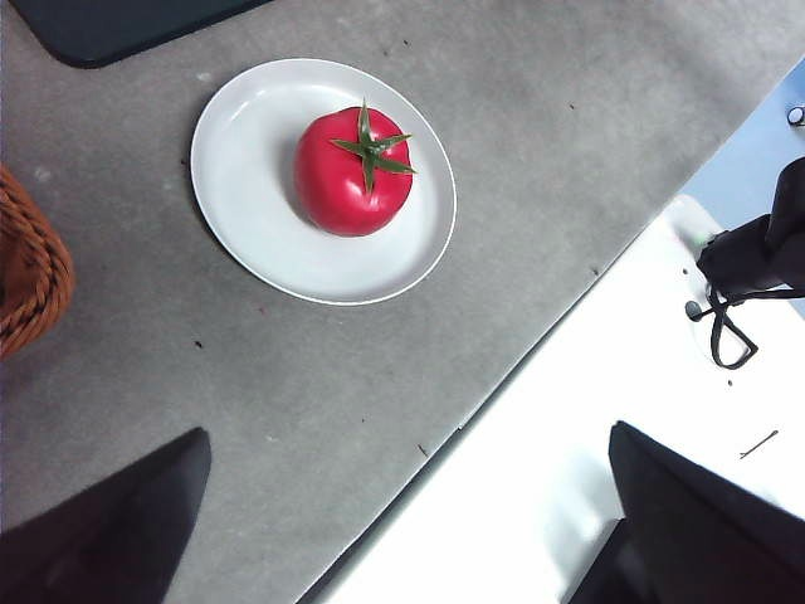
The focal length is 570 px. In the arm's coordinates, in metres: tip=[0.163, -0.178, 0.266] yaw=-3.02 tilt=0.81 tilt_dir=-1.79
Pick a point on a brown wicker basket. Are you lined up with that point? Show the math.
Brown wicker basket: pixel (38, 279)
Going straight down, the gripper lands at: (276, 506)
Offset right in the image: about -0.126 m
Offset up in the image: about 0.095 m
Image right, in the arm's axes = (cos(yaw), sin(yaw)) = (cos(-3.02), sin(-3.02)) = (-0.993, -0.121)
Image up, in the arm's axes = (-sin(yaw), cos(yaw)) = (0.121, -0.993)
Move = offset right * image right + offset up * image up = -0.126 * (-0.993, -0.121) + 0.095 * (0.121, -0.993) = (0.137, -0.079) m
New position = tip + move = (0.163, -0.178) + (0.137, -0.079) = (0.300, -0.257) m
Length of the move = sqrt(0.137^2 + (-0.079)^2) = 0.158 m
Lined up (within 0.02 m)? 0.158 >= 0.02, so no
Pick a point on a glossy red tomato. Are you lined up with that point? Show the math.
Glossy red tomato: pixel (354, 170)
Going straight down, the gripper lands at: (276, 506)
Offset right in the image: about 0.024 m
Offset up in the image: about 0.197 m
Image right, in the arm's axes = (cos(yaw), sin(yaw)) = (cos(-3.02), sin(-3.02)) = (-0.993, -0.121)
Image up, in the arm's axes = (-sin(yaw), cos(yaw)) = (0.121, -0.993)
Move = offset right * image right + offset up * image up = 0.024 * (-0.993, -0.121) + 0.197 * (0.121, -0.993) = (0.000, -0.199) m
New position = tip + move = (0.163, -0.178) + (0.000, -0.199) = (0.163, -0.377) m
Length of the move = sqrt(0.000^2 + (-0.199)^2) = 0.199 m
Lined up (within 0.02 m)? 0.199 >= 0.02, so no
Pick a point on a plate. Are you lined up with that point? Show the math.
Plate: pixel (255, 118)
Going straight down, the gripper lands at: (276, 506)
Offset right in the image: about -0.038 m
Offset up in the image: about 0.255 m
Image right, in the arm's axes = (cos(yaw), sin(yaw)) = (cos(-3.02), sin(-3.02)) = (-0.993, -0.121)
Image up, in the arm's axes = (-sin(yaw), cos(yaw)) = (0.121, -0.993)
Move = offset right * image right + offset up * image up = -0.038 * (-0.993, -0.121) + 0.255 * (0.121, -0.993) = (0.069, -0.249) m
New position = tip + move = (0.163, -0.178) + (0.069, -0.249) = (0.232, -0.427) m
Length of the move = sqrt(0.069^2 + (-0.249)^2) = 0.258 m
Lined up (within 0.02 m)? 0.258 >= 0.02, so no
